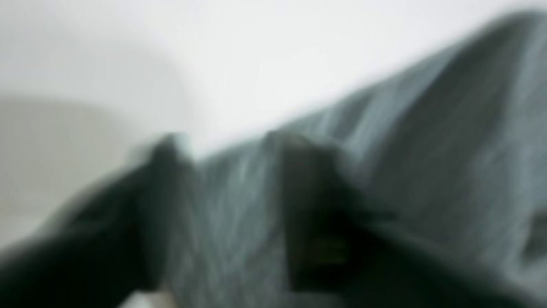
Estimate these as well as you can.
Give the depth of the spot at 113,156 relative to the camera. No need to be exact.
13 cm, roughly.
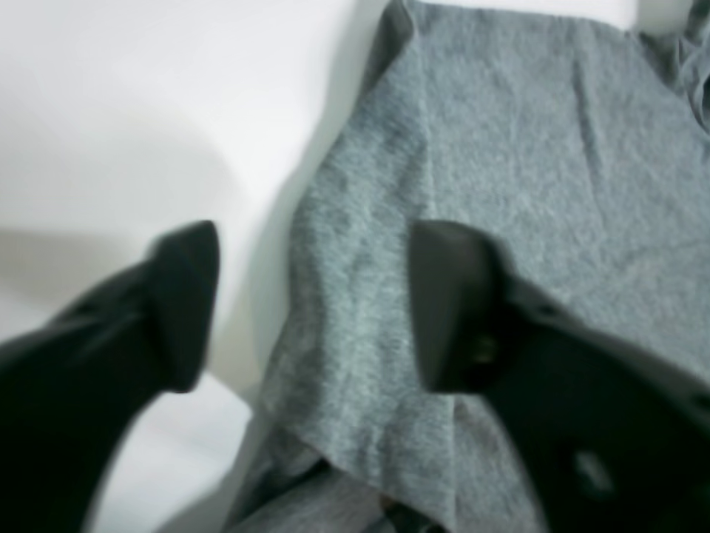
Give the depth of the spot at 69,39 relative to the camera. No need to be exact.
13 cm, roughly.
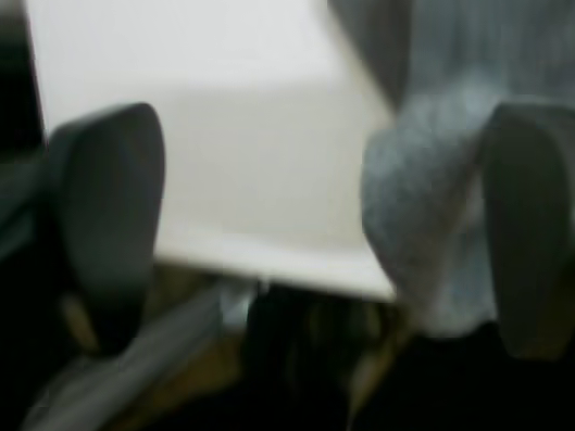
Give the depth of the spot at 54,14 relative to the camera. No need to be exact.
27 cm, roughly.
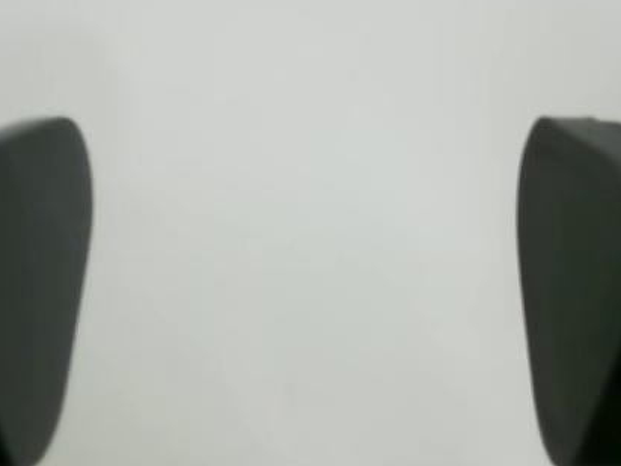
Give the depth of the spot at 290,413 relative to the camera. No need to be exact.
27 cm, roughly.
